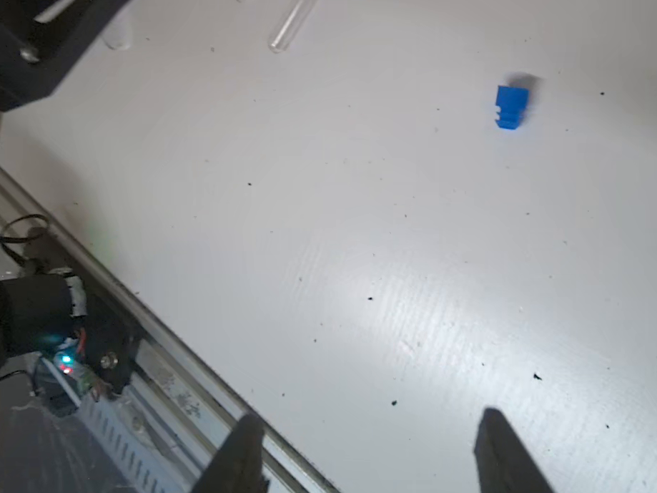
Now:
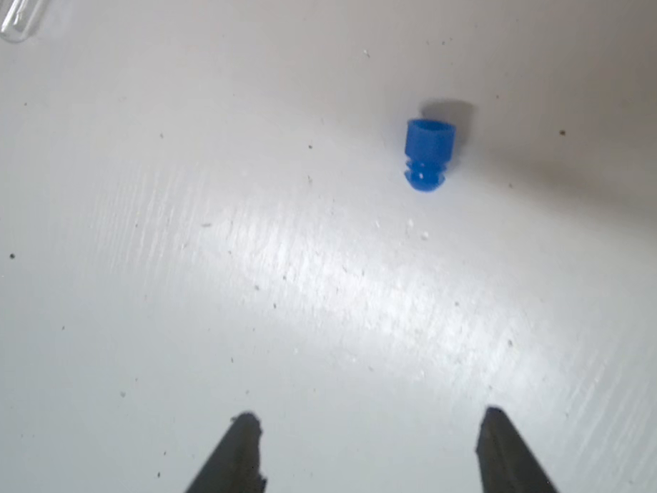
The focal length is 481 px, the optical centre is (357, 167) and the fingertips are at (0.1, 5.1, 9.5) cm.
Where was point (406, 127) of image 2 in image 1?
[497, 89]
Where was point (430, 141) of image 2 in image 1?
[508, 94]
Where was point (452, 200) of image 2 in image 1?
[524, 135]
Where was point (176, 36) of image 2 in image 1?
[366, 46]
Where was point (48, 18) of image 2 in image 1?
[295, 40]
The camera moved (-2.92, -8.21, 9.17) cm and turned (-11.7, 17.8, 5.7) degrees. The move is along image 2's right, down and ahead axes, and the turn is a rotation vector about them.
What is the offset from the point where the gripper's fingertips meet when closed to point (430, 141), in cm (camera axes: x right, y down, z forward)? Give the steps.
Match in image 1: (508, 94)
Lens distortion: small
With the camera's turn undone = (508, 94) rotated by (11.7, -17.8, -5.7) degrees = (345, -14)
Shift in y = -14 - 141 = -155 px
Pixels from centre = -14 - 167 = -181 px
Depth = (focal length * move down - pixels from centre * move ahead) / shift = (481 * (-8.21) - (-181) * 9.17) / (-155) = (-3949.01 - (-1659.77)) / (-155) = -2289.24 / (-155) = 14.8 cm
Right of the camera = (x - centre x) * depth / focal length = (430 - 357) * 14.8 / 481 = 2.2 cm
Down from the camera = (y - centre y) * depth / focal length = (141 - 167) * 14.8 / 481 = -0.8 cm
Offset = (right, down, depth) - fingertips = (2.2, -0.8, 14.8) - (0.1, 5.1, 9.5) = (2.1, -5.9, 5.3) cm
Between the fingers? no
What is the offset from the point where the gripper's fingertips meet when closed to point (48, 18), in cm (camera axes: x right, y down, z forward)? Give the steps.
Match in image 1: (295, 40)
Lens distortion: small, but non-square pixels can throw off triangulation
Estimated depth ≈ 19.6 cm
Right of the camera ≈ -12.7 cm
Down from the camera ≈ -5.7 cm
Offset = (right, down, depth) - fingertips = (-12.7, -5.7, 19.6) - (0.1, 5.1, 9.5) = (-12.8, -10.8, 10.1) cm
Between the fingers? no
